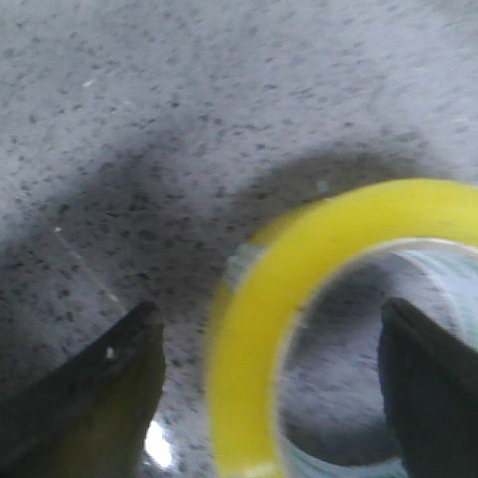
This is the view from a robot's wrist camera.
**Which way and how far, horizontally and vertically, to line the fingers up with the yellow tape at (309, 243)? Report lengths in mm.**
Right 10 millimeters / up 23 millimeters.

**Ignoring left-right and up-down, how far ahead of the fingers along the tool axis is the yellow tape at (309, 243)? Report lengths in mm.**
15 millimeters.

